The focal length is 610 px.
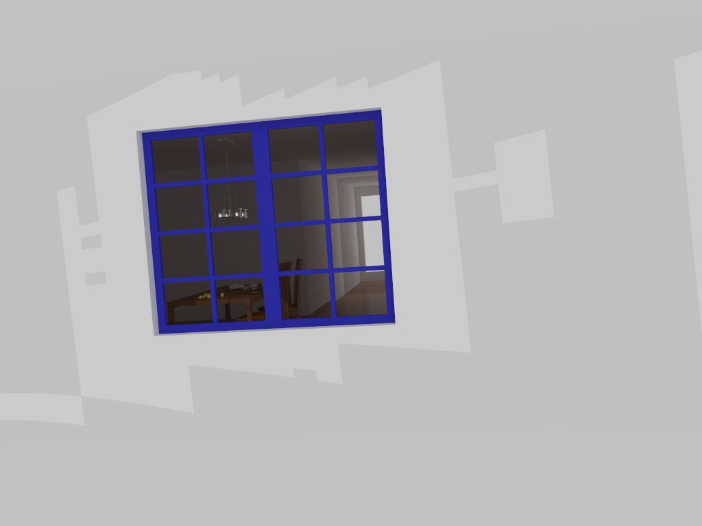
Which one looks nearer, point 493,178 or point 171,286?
point 493,178

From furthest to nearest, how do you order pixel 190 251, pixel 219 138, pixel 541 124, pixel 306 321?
pixel 190 251, pixel 219 138, pixel 306 321, pixel 541 124

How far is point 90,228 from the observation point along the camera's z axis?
428cm

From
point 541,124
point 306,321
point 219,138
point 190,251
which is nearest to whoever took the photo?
point 541,124

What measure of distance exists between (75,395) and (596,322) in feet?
11.9

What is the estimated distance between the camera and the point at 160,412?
14.1 ft

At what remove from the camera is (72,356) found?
436cm

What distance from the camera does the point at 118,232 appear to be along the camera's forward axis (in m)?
4.26

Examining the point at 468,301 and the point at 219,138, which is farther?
the point at 219,138

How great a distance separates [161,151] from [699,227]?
6.01 m

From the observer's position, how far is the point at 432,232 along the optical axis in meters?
3.96

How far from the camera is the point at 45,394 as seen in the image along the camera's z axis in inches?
174

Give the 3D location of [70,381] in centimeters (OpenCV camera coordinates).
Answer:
(-202, 86, 438)

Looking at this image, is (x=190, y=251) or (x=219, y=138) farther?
(x=190, y=251)

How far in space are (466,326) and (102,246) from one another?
8.46 feet

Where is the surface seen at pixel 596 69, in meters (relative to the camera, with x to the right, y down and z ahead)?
(1.52, -1.20, 3.76)

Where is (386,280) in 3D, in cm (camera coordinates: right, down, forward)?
(24, 12, 411)

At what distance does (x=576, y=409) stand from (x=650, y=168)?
1586mm

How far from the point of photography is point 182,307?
382 inches

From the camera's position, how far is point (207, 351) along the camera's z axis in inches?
166

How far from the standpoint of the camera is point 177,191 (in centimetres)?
961

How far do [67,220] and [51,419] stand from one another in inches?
57.3

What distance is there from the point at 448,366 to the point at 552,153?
1.52 metres
